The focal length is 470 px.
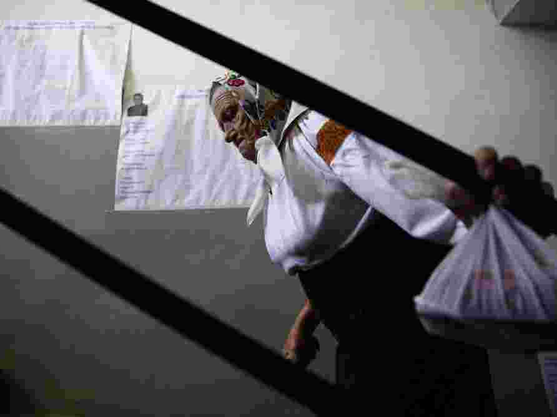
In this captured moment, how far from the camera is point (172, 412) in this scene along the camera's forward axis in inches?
61.0

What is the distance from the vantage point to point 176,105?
190 cm

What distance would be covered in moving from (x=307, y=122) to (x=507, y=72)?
1.42 metres

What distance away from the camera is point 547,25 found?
6.70ft

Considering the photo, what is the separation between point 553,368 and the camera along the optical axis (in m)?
1.65

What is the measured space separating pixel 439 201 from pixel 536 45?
1811mm

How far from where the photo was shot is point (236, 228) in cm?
178

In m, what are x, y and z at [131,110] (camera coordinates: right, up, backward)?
(-0.60, 0.40, -1.89)

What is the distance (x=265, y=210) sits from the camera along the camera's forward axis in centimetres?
122

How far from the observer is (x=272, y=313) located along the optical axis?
5.54 feet

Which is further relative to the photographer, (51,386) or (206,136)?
(206,136)

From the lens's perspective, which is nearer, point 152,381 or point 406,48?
point 152,381

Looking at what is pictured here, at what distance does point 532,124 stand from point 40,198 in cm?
198

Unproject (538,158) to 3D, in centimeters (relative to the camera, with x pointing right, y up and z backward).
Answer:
(104, 20, -188)

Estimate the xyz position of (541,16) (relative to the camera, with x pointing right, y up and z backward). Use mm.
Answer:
(1110, 811, -1985)

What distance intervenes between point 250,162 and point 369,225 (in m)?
1.01

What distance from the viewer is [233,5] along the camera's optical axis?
203 centimetres

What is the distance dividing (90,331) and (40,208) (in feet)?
1.69

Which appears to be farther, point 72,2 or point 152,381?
point 72,2

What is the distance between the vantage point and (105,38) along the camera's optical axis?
77.2 inches

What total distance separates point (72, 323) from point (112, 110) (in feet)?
2.76
